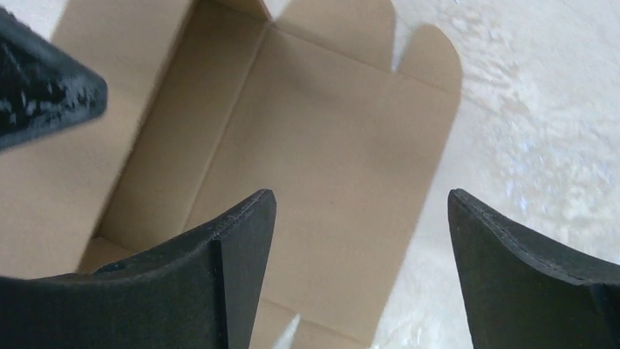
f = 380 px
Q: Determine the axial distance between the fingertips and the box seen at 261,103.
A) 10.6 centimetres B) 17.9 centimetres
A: A)
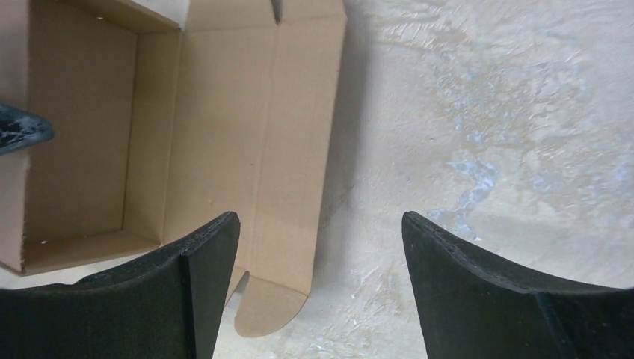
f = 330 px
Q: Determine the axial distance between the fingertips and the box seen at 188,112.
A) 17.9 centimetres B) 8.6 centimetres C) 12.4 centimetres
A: C)
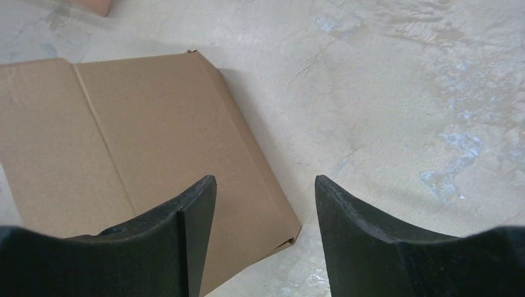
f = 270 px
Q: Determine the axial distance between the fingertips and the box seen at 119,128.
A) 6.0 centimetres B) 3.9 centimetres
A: B)
